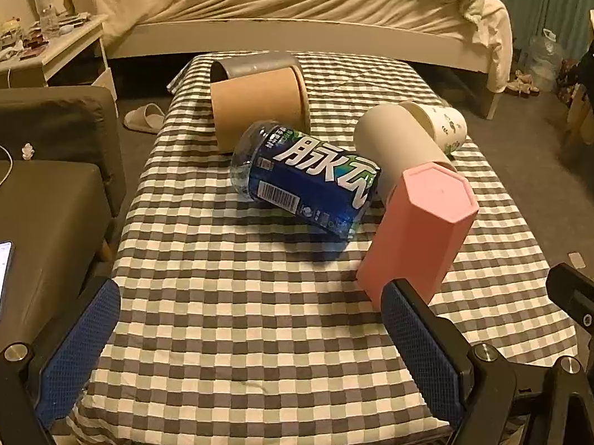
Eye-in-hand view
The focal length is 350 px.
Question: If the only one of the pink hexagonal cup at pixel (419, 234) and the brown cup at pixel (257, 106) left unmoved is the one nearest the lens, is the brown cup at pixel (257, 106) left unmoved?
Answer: no

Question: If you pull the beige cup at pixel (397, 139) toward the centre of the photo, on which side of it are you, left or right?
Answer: left

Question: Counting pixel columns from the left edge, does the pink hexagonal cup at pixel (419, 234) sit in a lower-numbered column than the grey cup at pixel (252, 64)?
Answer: no

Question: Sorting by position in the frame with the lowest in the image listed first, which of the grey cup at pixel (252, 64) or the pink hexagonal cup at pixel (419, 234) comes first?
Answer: the pink hexagonal cup

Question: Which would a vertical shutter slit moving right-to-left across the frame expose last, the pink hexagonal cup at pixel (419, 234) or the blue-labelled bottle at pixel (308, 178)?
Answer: the blue-labelled bottle

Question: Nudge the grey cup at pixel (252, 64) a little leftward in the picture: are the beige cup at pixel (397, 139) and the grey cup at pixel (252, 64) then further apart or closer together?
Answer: further apart

